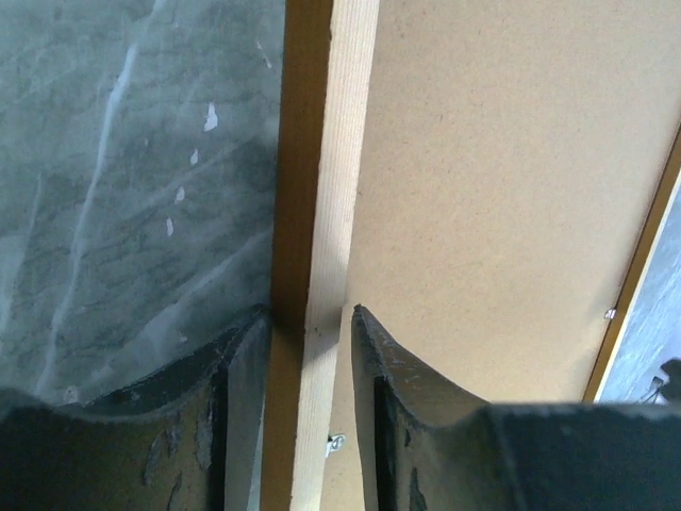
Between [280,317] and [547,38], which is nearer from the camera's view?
[280,317]

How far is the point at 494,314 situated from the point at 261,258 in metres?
0.146

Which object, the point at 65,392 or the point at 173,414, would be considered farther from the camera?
the point at 65,392

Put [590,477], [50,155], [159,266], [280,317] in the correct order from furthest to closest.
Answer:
[280,317] > [159,266] > [50,155] > [590,477]

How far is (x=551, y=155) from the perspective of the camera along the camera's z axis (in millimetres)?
225

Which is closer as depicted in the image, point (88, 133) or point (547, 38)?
point (88, 133)

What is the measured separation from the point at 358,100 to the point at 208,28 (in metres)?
0.043

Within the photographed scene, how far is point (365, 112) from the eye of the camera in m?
0.130

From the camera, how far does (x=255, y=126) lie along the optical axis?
12.7 centimetres

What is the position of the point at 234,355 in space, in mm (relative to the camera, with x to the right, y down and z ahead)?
(-22, 21, 96)

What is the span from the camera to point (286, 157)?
0.133m

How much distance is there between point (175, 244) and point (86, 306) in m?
0.027

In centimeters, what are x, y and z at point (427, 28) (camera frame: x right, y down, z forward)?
(2.8, -7.3, 14.8)

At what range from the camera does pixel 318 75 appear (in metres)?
0.120

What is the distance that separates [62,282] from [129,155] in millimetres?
35

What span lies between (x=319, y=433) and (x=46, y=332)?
0.095m

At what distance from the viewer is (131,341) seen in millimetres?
125

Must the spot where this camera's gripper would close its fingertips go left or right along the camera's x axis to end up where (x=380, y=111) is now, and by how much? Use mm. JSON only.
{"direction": "right", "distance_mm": 23}

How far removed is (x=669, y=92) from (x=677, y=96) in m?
0.018

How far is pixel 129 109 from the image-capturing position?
10.5 centimetres

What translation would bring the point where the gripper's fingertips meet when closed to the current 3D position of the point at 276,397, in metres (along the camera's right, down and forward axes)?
(-0.011, 0.030, 0.007)

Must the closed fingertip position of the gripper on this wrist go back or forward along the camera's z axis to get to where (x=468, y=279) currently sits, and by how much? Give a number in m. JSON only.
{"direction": "forward", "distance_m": 0.065}

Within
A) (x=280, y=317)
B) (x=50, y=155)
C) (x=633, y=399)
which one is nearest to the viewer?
(x=50, y=155)

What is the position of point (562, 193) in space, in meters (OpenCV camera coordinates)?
(0.117, -0.033, 0.245)

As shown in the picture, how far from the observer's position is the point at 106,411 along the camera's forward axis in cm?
6.4

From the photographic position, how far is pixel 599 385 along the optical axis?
0.392 metres

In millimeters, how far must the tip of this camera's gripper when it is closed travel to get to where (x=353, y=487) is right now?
105
